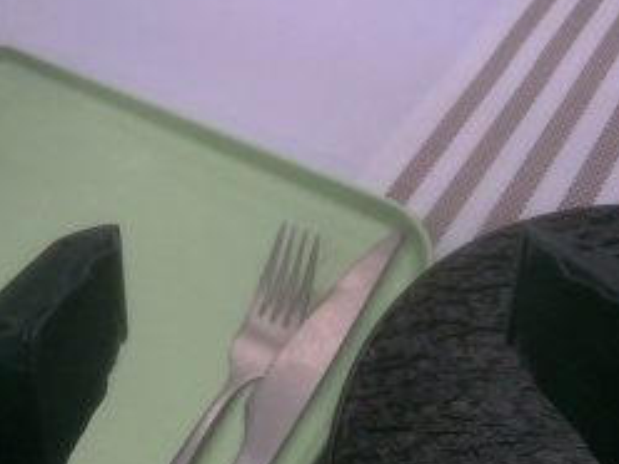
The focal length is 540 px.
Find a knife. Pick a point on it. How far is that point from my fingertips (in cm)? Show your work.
Where the fingertips would meet: at (309, 251), depth ≈ 11.2 cm
Knife: at (290, 380), depth ≈ 20.6 cm
Ahead = object depth − fingertip depth = 20.6 − 11.2 = 9.4 cm
Right of the fingertips ≈ 0.0 cm
Down from the fingertips ≈ 5.5 cm
Distance = √(ahead² + right² + down²) = √(9.4² + 0.0² + 5.5²) = 10.9 cm
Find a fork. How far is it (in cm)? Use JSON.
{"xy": [275, 313], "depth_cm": 22.8}
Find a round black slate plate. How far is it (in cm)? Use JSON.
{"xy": [455, 445], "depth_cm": 17.1}
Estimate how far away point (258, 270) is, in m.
0.243
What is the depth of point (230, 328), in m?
0.229
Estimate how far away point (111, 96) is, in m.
0.338
